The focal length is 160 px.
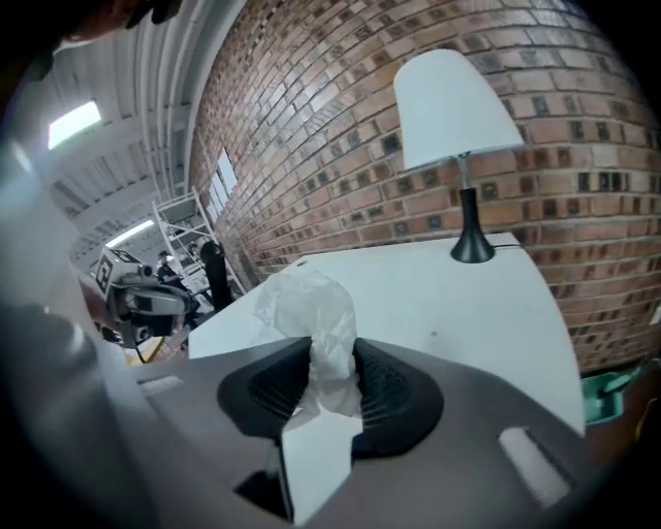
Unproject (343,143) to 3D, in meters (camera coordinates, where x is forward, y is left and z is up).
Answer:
(0.422, -0.036, 0.375)

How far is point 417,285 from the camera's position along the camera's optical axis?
263mm

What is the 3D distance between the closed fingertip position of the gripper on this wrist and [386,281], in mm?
242

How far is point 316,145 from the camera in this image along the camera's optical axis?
1.559 ft

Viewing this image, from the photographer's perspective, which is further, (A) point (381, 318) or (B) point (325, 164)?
(B) point (325, 164)

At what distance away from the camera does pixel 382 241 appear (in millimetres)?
518

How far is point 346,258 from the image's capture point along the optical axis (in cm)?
52.5

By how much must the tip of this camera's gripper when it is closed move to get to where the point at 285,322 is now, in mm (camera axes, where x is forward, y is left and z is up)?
(-2, 26, 10)

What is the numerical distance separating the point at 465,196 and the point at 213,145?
1.608 metres

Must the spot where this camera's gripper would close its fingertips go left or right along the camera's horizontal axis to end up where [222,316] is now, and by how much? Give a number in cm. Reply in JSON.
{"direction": "left", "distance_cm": 36.7}

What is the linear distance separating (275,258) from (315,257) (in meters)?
0.497

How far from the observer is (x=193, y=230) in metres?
1.663

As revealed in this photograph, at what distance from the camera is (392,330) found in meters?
0.200

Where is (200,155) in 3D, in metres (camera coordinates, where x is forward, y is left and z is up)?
(1.132, 1.349, 1.097)

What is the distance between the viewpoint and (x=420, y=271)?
0.975ft

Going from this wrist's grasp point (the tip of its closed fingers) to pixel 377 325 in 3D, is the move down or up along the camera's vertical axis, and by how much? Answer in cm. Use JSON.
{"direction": "down", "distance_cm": 4.3}

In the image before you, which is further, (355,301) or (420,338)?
(355,301)

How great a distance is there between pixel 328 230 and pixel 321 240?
0.069 meters

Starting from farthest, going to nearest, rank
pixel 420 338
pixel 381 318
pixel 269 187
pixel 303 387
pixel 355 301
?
pixel 269 187, pixel 355 301, pixel 381 318, pixel 420 338, pixel 303 387

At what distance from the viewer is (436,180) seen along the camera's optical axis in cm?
33.2

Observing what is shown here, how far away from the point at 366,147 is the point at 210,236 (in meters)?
2.306

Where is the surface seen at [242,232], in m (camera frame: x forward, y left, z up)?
(1.234, 0.779, 0.252)

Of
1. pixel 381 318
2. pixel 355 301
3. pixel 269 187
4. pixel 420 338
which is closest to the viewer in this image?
pixel 420 338

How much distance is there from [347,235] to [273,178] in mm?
473

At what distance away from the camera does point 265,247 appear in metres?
1.065

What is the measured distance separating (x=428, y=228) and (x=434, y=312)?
30.0 centimetres

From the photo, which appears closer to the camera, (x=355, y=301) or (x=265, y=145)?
(x=355, y=301)
